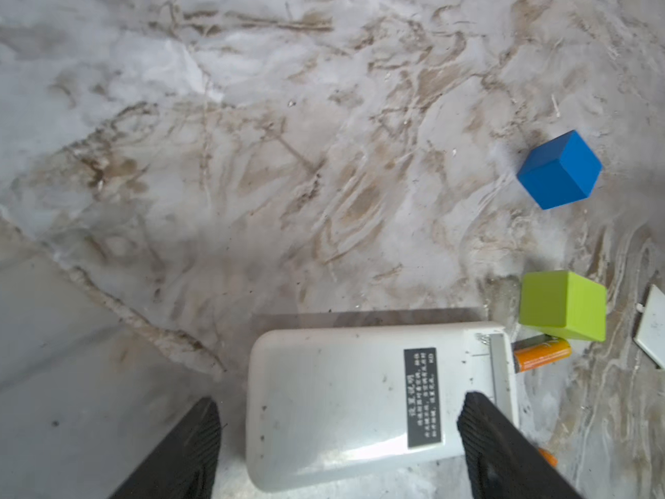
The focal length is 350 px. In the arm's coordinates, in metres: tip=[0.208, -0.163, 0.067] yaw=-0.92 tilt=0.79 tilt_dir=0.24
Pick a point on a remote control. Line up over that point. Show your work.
Remote control: pixel (360, 403)
Where the gripper would land: (292, 388)
Offset right in the image ≈ 0.028 m
Offset up in the image ≈ -0.008 m
Image right, in the arm's axes = (cos(yaw), sin(yaw)) = (cos(-0.92), sin(-0.92)) = (0.606, -0.796)
Image up, in the arm's axes = (-sin(yaw), cos(yaw)) = (0.796, 0.606)
Move = offset right × image right + offset up × image up = 0.028 × (0.606, -0.796) + (-0.008) × (0.796, 0.606) = (0.011, -0.027) m
New position = tip + move = (0.208, -0.163) + (0.011, -0.027) = (0.219, -0.190) m
Distance to move = √(0.011² + (-0.027)²) = 0.029 m
Lined up already (within 0.02 m)? 0.029 ≥ 0.02, so no
